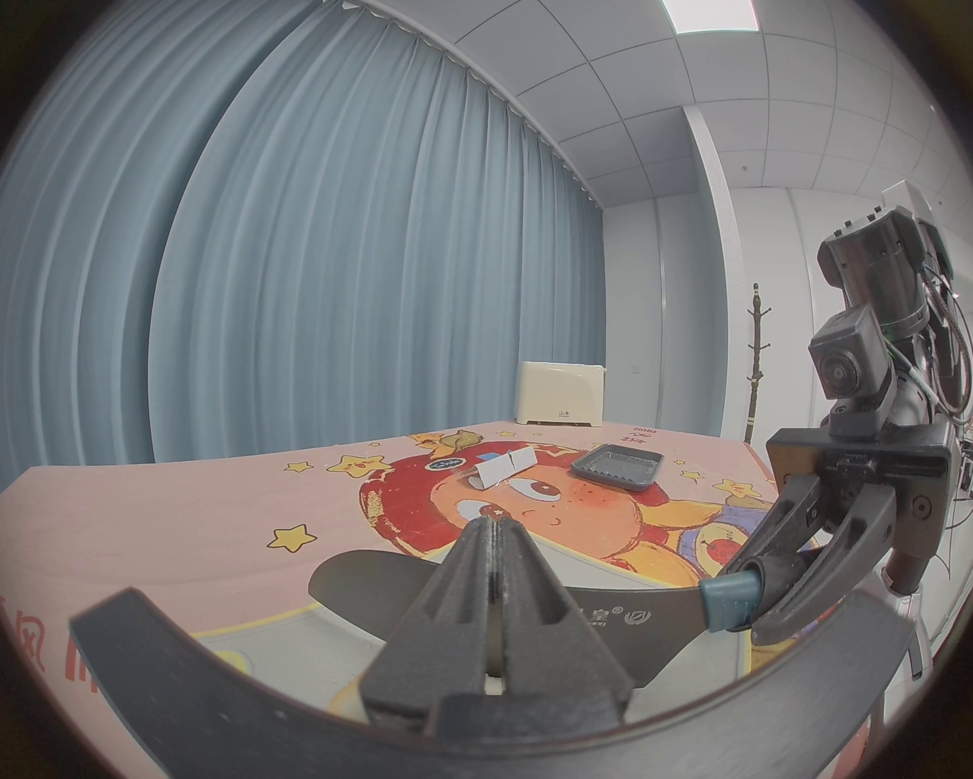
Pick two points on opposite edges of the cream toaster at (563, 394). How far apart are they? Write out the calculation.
Actual size ~ 22.5 cm
Edges: (517, 392), (603, 397)
Size in pixels = sqrt((603 - 517)**2 + (397 - 392)**2) = 86 px
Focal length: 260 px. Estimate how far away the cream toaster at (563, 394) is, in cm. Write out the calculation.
Distance = focal length * actual size / size in pixels = 260 * 22.5 / 86 = 68.0 cm
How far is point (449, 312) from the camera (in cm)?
115.4
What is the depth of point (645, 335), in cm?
241.5
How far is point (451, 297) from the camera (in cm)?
114.7
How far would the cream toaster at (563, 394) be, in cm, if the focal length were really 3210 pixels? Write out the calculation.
Distance = focal length * actual size / size in pixels = 3210 * 22.5 / 86 = 839.8 cm
